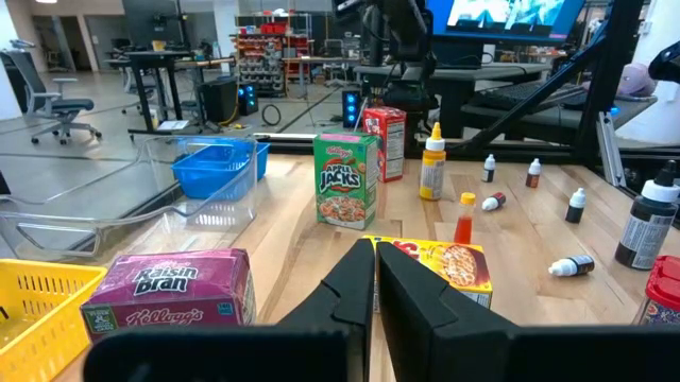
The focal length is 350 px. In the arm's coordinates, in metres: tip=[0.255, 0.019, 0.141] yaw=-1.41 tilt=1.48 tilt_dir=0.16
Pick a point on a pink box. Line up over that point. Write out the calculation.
Pink box: pixel (170, 287)
Going straight down, the gripper lands: below the picture
Error right in the picture: about -0.101 m
Error up in the picture: about 0.049 m
Picture right, in the arm's axes = (cos(yaw), sin(yaw)) = (cos(-1.41), sin(-1.41)) = (0.160, -0.987)
Picture up, in the arm's axes = (-sin(yaw), cos(yaw)) = (0.987, 0.160)
Move = error right * picture right + error up * picture up = -0.101 * (0.160, -0.987) + 0.049 * (0.987, 0.160) = (0.032, 0.108) m
New position = tip + move = (0.255, 0.019) + (0.032, 0.108) = (0.287, 0.127) m
Distance to move = sqrt(0.032^2 + 0.108^2) = 0.113 m
Lined up before moving (within 0.02 m)? 0.113 >= 0.02, so no
